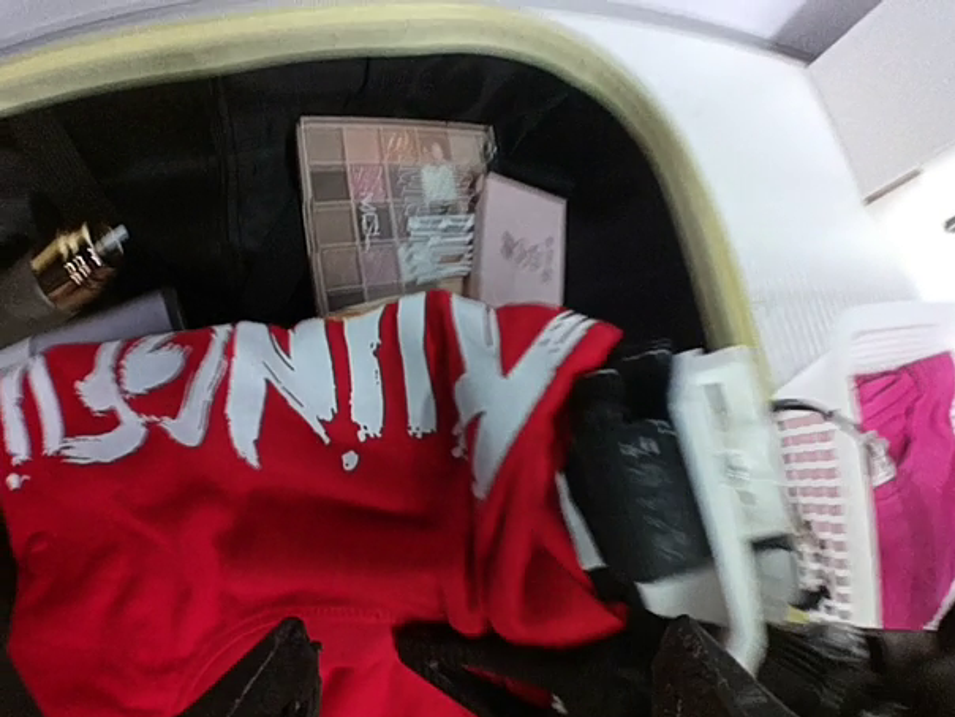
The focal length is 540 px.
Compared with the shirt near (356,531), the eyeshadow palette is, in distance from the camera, farther.
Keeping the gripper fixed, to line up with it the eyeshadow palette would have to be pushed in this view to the right.
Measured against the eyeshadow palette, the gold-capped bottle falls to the left in the image.
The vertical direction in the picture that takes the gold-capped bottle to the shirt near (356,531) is down.
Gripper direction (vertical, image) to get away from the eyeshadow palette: down.
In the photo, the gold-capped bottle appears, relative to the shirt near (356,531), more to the left.
